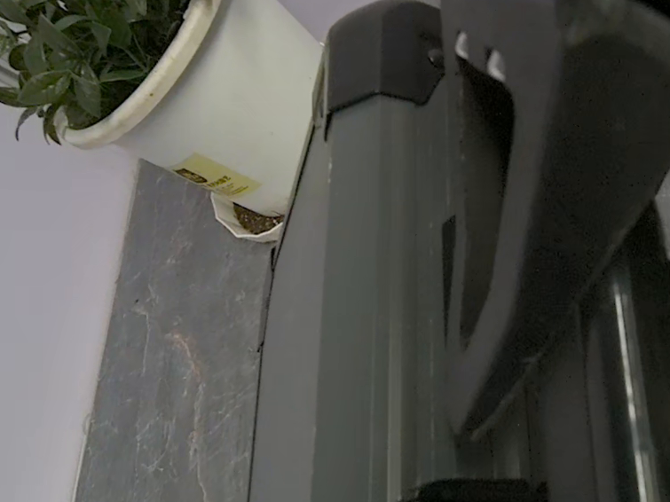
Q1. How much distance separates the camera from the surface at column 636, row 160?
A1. about 6.2 cm

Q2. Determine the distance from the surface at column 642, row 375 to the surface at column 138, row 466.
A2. about 53.7 cm

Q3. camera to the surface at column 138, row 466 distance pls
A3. about 55.2 cm

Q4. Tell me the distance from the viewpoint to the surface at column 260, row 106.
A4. about 44.2 cm

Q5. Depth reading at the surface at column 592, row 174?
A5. about 6.4 cm

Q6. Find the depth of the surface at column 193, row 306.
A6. about 58.0 cm

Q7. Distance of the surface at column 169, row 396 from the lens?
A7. about 55.8 cm

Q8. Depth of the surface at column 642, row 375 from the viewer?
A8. about 7.4 cm

